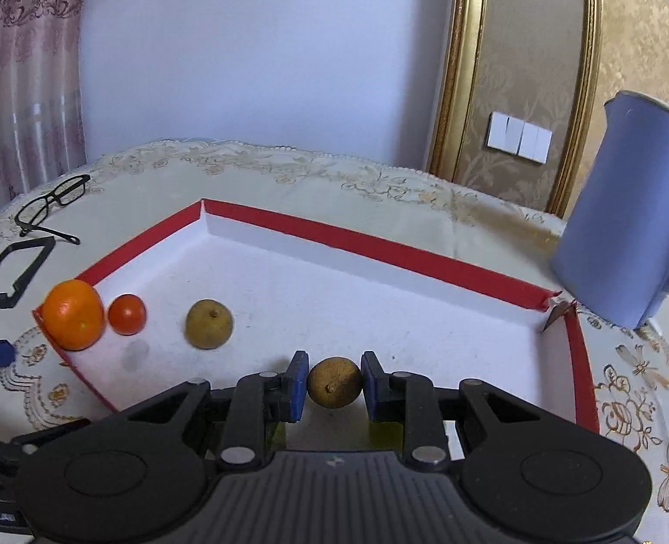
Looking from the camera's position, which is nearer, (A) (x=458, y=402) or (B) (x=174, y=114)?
(A) (x=458, y=402)

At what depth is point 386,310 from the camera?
22.0 centimetres

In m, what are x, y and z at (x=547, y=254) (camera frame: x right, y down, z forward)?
(0.262, -0.023, 0.339)

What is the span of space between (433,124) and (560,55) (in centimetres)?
40.3

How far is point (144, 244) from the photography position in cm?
22.0

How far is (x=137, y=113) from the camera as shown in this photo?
0.823m

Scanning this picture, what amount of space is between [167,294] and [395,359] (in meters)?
0.162

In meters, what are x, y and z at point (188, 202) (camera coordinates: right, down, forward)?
(-0.172, -0.083, 0.354)

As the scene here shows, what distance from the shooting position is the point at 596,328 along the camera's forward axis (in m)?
0.228

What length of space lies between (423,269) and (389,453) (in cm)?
18.6

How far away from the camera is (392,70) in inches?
27.59

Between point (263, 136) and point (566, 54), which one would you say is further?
point (263, 136)

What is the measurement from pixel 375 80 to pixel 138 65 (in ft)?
2.432

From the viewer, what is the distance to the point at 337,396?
118 millimetres

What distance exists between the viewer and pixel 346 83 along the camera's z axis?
73.6 centimetres

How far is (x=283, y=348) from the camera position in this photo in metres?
0.184

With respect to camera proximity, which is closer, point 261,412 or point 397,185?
point 261,412

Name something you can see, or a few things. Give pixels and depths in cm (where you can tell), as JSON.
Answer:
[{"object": "blue kettle", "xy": [630, 218]}, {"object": "red box", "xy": [373, 248], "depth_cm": 23.8}, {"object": "red tomato", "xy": [126, 315], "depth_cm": 16.7}, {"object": "brown longan", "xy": [209, 323], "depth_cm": 16.4}]
